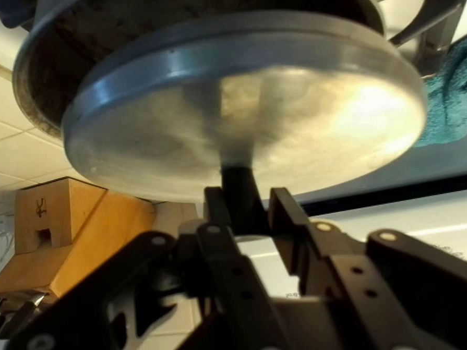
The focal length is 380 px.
What's the distance from my viewpoint to the round metal lid at (282, 93)? Report lengths in cm.
12.0 centimeters
Measure longest side of the round metal lid at (282, 93). Report lengths in cm.
13.2 centimeters
